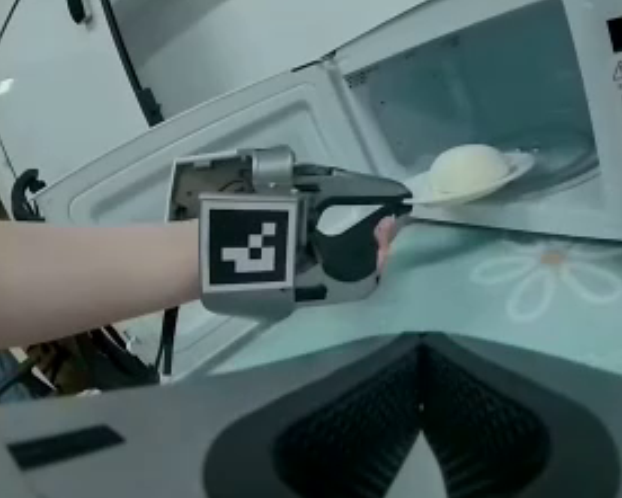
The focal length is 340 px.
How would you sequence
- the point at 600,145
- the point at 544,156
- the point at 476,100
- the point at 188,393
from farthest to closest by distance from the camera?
the point at 476,100
the point at 544,156
the point at 600,145
the point at 188,393

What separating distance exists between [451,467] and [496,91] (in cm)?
54.5

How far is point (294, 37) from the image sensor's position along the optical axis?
0.81m

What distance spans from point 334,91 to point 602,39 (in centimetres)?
30.9

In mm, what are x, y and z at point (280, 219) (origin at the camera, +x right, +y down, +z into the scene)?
(-17, -16, 193)

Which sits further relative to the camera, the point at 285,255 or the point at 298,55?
the point at 298,55

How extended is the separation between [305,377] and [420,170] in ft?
1.41

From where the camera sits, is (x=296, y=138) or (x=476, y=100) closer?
(x=296, y=138)

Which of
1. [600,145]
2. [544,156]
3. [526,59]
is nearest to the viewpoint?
[600,145]

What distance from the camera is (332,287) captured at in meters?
0.25

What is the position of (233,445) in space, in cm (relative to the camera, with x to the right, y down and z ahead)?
(-1.6, 3.8, 6.8)

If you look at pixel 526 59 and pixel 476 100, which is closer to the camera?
pixel 526 59

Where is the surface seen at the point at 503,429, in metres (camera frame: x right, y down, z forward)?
(0.041, 0.045, 0.070)

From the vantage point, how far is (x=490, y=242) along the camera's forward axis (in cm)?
34.1

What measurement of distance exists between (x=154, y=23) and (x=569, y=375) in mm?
1344

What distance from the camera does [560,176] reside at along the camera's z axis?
0.28 metres

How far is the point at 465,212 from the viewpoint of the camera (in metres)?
0.35

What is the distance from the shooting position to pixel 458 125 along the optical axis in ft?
1.67

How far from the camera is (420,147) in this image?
0.47 metres

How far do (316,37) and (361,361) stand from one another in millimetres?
893

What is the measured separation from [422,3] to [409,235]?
0.964ft

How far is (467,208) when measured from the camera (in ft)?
1.13

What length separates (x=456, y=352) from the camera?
3.68 inches
